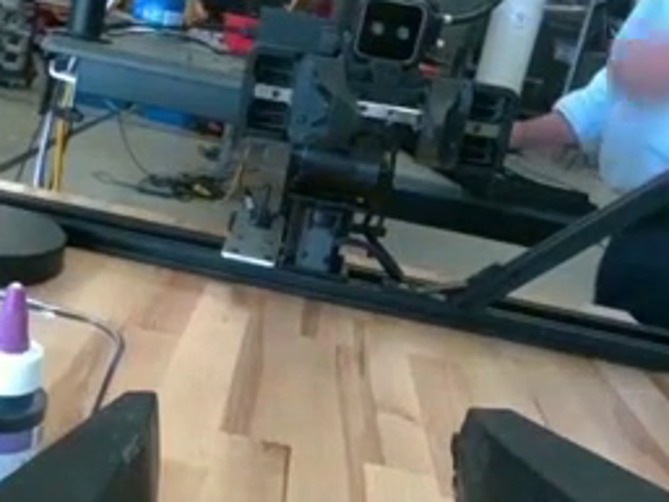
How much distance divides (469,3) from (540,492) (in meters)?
0.60

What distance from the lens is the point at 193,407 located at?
1.728ft

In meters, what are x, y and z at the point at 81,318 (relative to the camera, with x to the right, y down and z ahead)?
(-0.189, 0.051, 0.611)

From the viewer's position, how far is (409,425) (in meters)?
0.57

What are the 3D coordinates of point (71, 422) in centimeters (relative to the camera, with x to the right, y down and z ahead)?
(-15.3, 9.9, 47.1)

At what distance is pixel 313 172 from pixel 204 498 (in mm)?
377

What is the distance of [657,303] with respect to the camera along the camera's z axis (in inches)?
36.07

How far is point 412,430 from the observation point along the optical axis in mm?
567

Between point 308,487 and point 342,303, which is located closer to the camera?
point 308,487

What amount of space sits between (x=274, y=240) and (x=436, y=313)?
168mm

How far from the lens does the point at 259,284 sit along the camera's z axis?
78.1 cm

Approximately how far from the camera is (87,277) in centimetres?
70.6

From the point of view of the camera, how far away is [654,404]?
714mm

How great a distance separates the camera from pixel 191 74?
1.09 meters

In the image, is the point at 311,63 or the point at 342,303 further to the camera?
the point at 342,303

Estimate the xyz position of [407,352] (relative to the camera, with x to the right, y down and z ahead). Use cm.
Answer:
(5.7, 8.4, 70.5)

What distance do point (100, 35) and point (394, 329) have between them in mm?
719

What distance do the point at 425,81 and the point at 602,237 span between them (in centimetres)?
28.6

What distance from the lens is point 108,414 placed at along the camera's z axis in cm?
9.3

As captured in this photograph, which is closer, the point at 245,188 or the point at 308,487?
the point at 308,487

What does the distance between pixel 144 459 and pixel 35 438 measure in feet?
0.86
